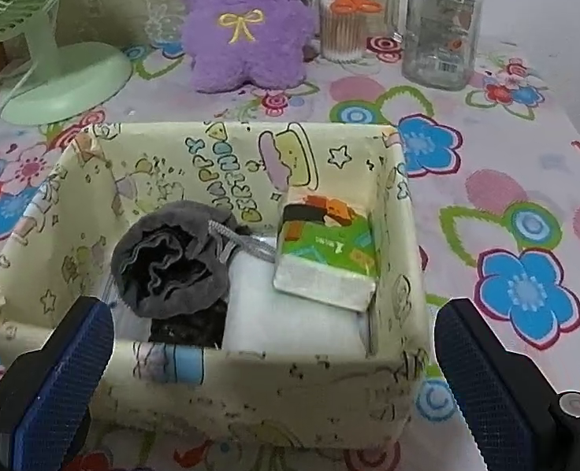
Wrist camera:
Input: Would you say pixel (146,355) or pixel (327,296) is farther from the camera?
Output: pixel (327,296)
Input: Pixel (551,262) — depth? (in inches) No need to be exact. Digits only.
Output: 12
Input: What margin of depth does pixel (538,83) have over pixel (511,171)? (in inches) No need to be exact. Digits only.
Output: 4
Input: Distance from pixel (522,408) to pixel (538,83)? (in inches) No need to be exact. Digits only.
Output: 20
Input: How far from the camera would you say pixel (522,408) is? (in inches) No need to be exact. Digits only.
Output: 3
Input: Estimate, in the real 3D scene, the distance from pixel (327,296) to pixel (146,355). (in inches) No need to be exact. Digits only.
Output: 4
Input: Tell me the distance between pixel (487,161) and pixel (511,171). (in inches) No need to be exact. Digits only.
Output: 1
